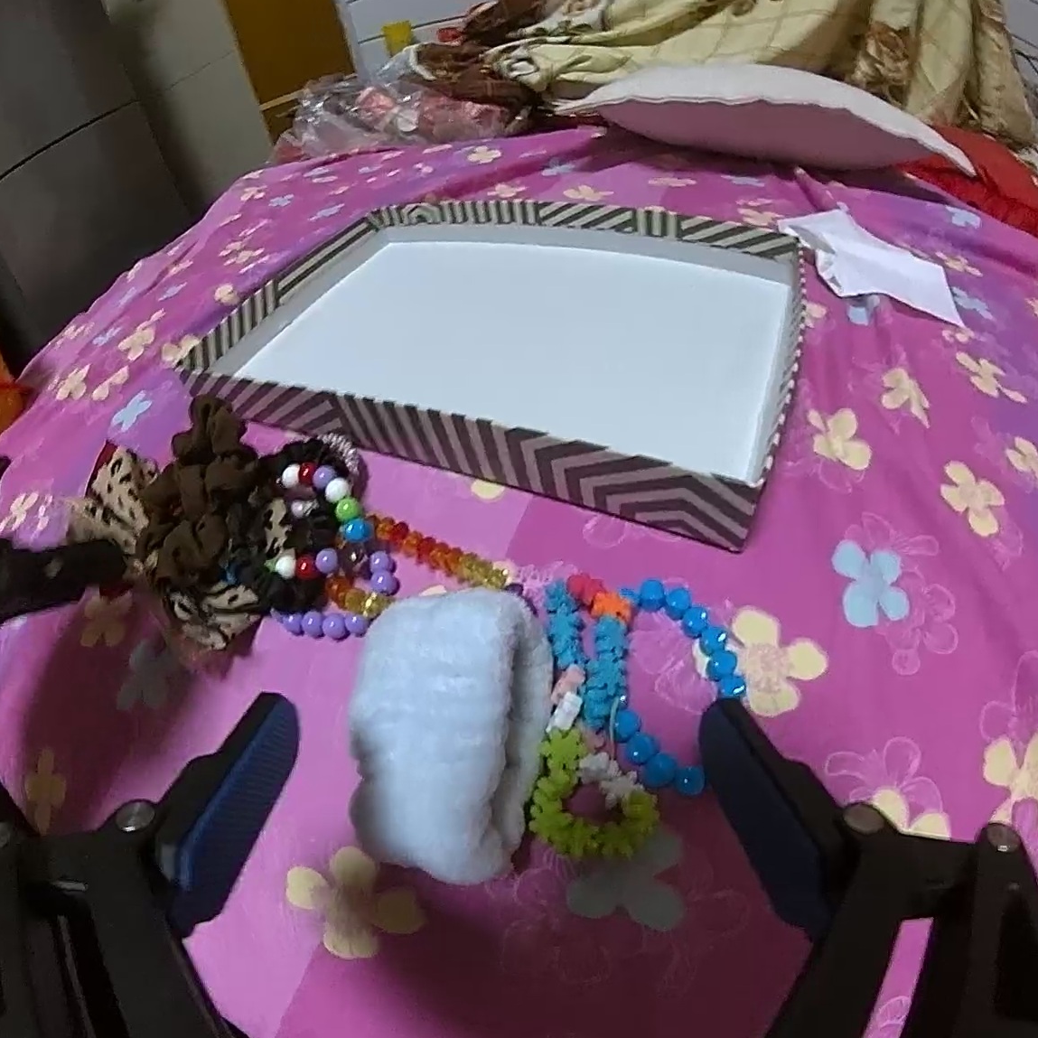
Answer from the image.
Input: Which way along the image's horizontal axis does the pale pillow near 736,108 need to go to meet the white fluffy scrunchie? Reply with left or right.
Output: left
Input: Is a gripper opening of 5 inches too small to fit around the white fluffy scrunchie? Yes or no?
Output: No.
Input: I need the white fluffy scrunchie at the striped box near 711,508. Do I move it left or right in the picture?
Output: right
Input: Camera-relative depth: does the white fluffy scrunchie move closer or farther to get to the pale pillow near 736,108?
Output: farther
